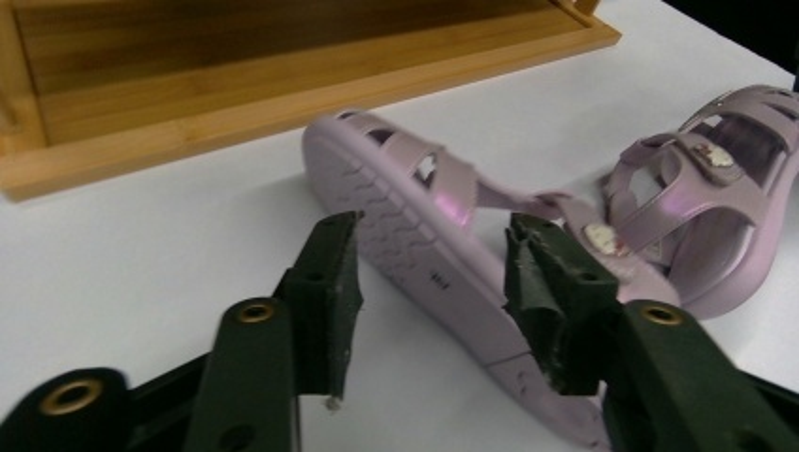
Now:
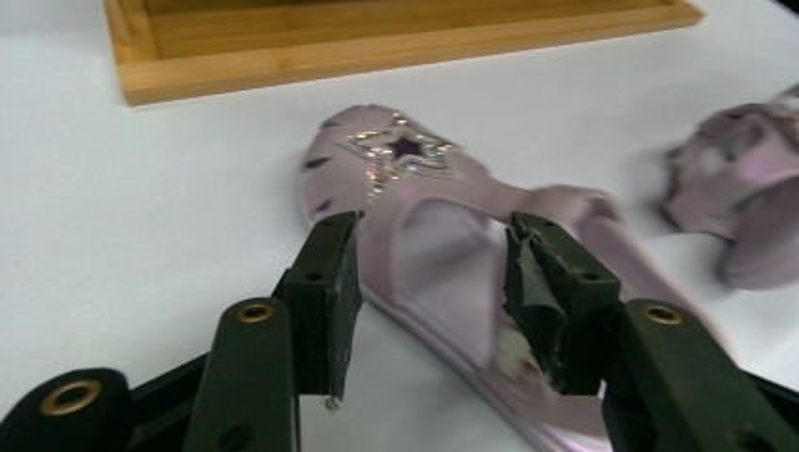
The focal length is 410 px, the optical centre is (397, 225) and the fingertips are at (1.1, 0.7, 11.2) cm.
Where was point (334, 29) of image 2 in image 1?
[246, 89]
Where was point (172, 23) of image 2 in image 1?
[64, 102]
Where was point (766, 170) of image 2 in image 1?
[687, 203]
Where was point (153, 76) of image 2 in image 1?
[39, 167]
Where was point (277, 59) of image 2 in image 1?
[183, 131]
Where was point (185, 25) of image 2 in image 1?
[79, 103]
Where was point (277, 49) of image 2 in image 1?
[184, 120]
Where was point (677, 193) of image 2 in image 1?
[611, 222]
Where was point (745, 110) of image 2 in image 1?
[661, 139]
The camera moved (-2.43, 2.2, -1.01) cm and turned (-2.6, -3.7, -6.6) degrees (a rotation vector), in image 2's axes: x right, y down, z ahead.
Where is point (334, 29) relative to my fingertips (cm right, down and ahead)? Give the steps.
In image 1: (246, 89)
Lens distortion: small
With the camera's turn undone = (246, 89) rotated by (2.6, 3.7, 6.6) degrees = (291, 56)
Parallax in x = 291 - 334 = -43 px
Pixels from centre = 291 - 397 = -106 px
Depth = (focal length * move right - pixels from centre * move ahead) / parallax = (410 * (-2.43) - (-106) * (-1.01)) / (-43) = (-996.3 - 107.06) / (-43) = -1103.36 / (-43) = 25.7 cm
Right of the camera = (x - centre x) * depth / focal length = (334 - 397) * 25.7 / 410 = -3.9 cm
Down from the camera = (y - centre y) * depth / focal length = (29 - 225) * 25.7 / 410 = -12.3 cm
From the fingertips = (right, down, depth) - fingertips = (-3.9, -12.3, 25.7) - (1.1, 0.7, 11.2) = (-5.0, -13.0, 14.5) cm
Between the fingers? no
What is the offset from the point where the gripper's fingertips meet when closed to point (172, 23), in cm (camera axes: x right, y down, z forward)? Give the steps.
In image 1: (64, 102)
Lens distortion: small
With the camera's turn undone = (64, 102) rotated by (2.6, 3.7, 6.6) degrees = (117, 53)
Parallax in x = 117 - 172 = -55 px
Pixels from centre = 117 - 397 = -280 px
Depth = (focal length * move right - pixels from centre * move ahead) / parallax = (410 * (-2.43) - (-280) * (-1.01)) / (-55) = (-996.3 - 282.8) / (-55) = -1279.1 / (-55) = 23.3 cm
Right of the camera: about -13.0 cm
Down from the camera: about -11.6 cm
From the fingertips = (right, down, depth) - fingertips = (-13.0, -11.6, 23.3) - (1.1, 0.7, 11.2) = (-14.1, -12.3, 12.1) cm
Between the fingers? no
